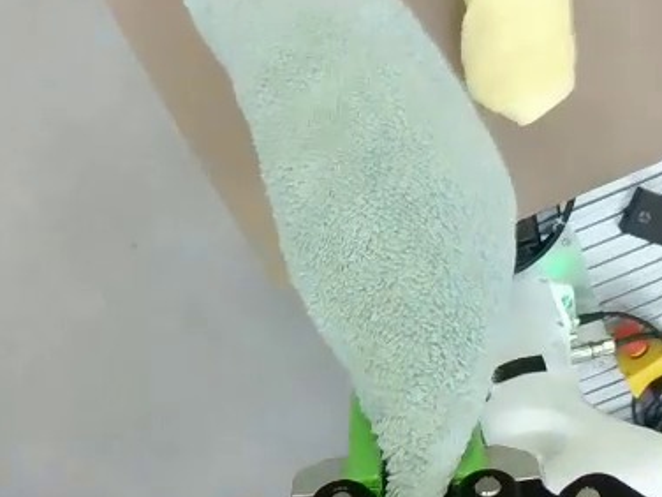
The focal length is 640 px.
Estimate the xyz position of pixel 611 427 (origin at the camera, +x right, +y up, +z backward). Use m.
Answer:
(0.248, -0.159, -0.515)

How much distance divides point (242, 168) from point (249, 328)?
123.0 cm

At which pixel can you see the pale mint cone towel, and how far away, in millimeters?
[367,215], 143 millimeters

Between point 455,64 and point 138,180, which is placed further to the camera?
point 138,180

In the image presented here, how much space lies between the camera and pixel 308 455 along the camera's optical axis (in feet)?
6.68

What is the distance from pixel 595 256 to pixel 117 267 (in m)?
1.31

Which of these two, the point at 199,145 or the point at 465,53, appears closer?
the point at 465,53

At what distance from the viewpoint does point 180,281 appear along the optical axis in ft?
5.60

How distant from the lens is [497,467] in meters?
0.12

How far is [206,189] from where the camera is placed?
156.5cm

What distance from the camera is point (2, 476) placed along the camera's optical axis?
2236 millimetres

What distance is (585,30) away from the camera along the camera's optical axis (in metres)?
0.50

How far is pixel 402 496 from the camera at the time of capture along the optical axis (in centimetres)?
11.9

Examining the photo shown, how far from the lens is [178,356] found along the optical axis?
184.2 cm

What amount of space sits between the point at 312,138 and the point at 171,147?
1.43m

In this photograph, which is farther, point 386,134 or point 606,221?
point 606,221

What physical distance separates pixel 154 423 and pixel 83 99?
3.542ft

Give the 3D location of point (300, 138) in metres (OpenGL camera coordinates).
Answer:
(-0.008, 0.028, -0.158)
